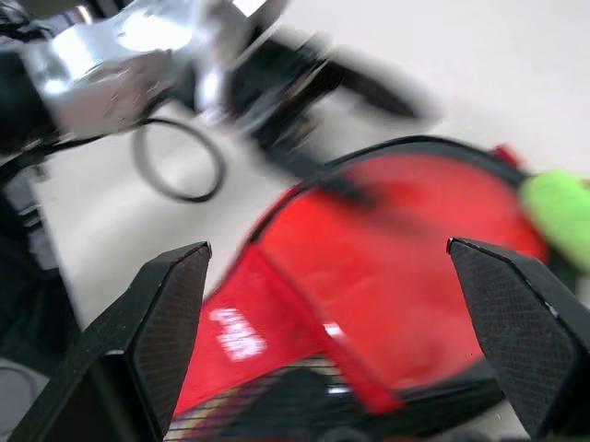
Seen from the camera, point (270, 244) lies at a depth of 24 cm.
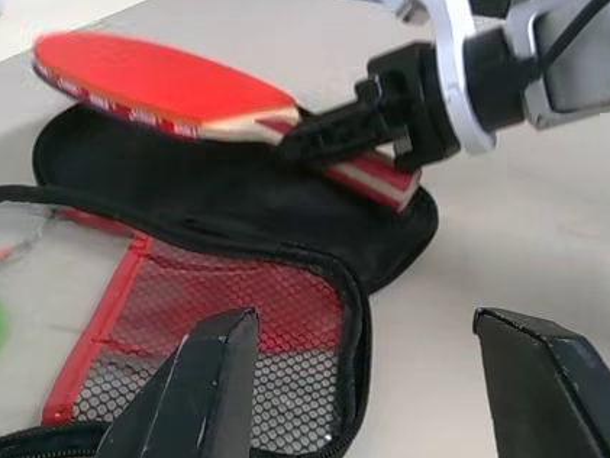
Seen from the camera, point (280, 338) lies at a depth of 25 cm.
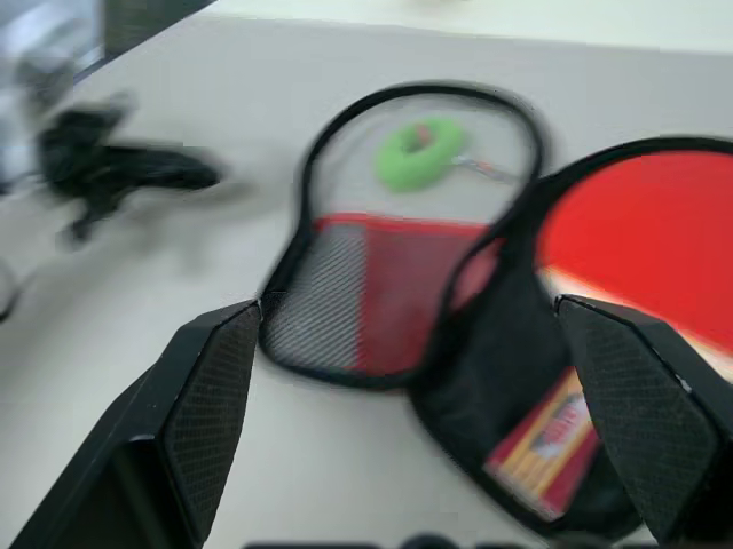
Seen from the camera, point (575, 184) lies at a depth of 30 cm.
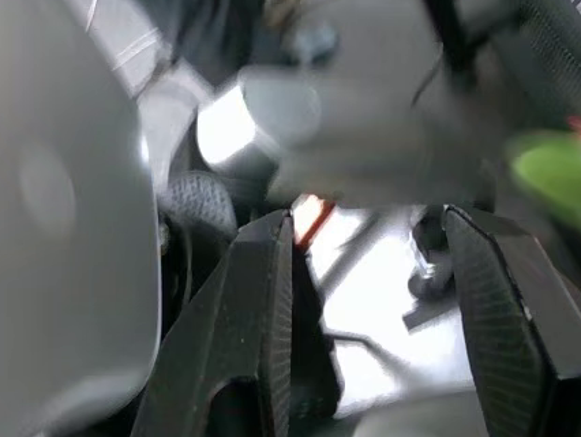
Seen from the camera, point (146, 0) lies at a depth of 79 cm.
